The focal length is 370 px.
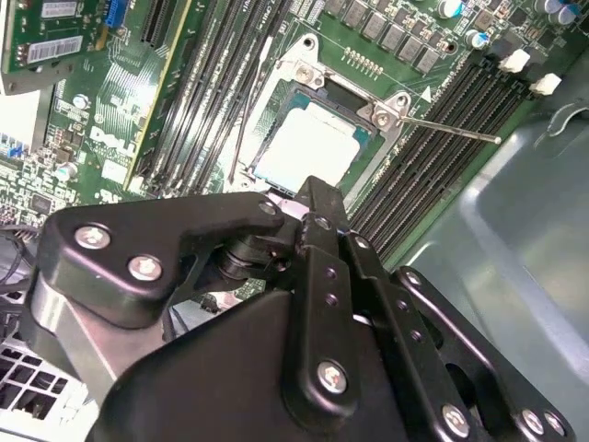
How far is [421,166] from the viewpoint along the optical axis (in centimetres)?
20.5

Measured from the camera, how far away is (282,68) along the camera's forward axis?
0.18 m

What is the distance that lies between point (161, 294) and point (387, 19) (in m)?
0.16

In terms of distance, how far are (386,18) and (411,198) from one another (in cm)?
9.8

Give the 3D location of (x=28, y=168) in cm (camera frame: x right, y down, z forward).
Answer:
(-15.8, -3.0, 21.6)

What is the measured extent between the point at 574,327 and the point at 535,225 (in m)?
0.05

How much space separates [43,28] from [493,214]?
21.3cm

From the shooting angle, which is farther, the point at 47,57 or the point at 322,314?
the point at 47,57

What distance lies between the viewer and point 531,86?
0.17 meters

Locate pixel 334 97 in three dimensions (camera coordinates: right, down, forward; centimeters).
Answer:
(2.2, -6.3, 19.0)

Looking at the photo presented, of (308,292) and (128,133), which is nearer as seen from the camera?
(308,292)

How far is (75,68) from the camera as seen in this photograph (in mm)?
186

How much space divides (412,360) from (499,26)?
0.563 feet

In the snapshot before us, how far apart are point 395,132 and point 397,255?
83 millimetres

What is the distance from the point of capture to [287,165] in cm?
20.3

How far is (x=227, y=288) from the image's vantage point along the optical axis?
110mm

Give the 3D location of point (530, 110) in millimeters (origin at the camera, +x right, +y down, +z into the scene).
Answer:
(126, -57, 191)

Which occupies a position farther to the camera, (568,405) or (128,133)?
(128,133)

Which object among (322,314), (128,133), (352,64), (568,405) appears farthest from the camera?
(128,133)

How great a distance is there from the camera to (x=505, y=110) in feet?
0.61

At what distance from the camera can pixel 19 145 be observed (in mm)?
201

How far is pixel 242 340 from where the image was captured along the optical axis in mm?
69

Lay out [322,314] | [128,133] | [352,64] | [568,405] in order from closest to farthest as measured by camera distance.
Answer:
[322,314], [568,405], [352,64], [128,133]
